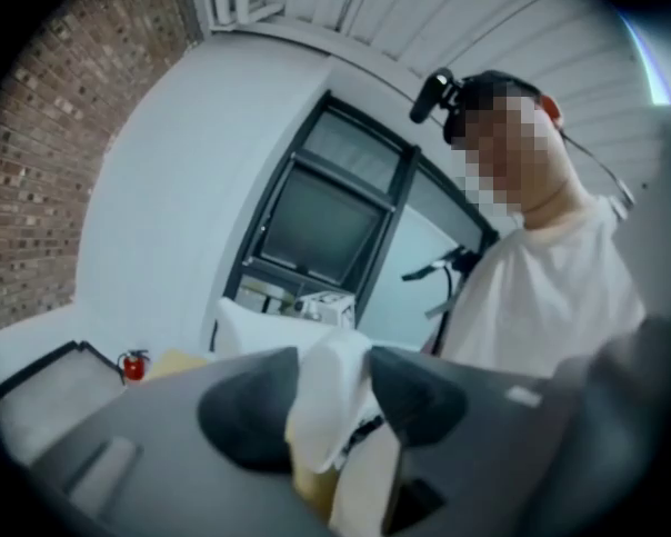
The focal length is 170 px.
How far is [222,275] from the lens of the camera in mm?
837

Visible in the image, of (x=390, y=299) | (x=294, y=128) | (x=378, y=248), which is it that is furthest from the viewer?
(x=390, y=299)

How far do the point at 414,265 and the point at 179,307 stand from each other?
1793mm

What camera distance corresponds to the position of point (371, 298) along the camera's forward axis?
141.2cm

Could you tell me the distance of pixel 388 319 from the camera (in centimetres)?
149.3

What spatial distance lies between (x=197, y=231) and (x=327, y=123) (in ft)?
4.532

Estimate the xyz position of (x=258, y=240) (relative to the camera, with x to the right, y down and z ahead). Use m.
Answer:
(-0.526, -0.188, 1.069)

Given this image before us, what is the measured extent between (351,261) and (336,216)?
437 millimetres

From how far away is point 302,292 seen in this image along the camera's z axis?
3.724ft

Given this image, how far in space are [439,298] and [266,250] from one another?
1.819m

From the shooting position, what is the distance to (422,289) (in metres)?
1.569

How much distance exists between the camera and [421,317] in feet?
5.303

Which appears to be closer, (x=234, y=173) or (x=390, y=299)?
(x=234, y=173)

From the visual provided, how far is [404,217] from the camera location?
4.639 ft

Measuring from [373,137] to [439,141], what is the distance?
59.7 cm

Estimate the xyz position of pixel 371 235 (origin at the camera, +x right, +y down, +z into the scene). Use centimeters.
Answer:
(30.4, -28.0, 137.3)

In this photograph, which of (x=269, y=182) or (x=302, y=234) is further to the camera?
(x=302, y=234)

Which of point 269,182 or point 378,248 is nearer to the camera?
point 269,182

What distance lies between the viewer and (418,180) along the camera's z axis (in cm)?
148.2

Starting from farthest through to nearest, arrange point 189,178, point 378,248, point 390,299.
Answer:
point 390,299 → point 378,248 → point 189,178

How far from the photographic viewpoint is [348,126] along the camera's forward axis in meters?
1.255

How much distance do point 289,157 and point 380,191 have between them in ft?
2.351

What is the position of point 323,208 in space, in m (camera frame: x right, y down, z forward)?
(-0.091, -0.472, 1.264)
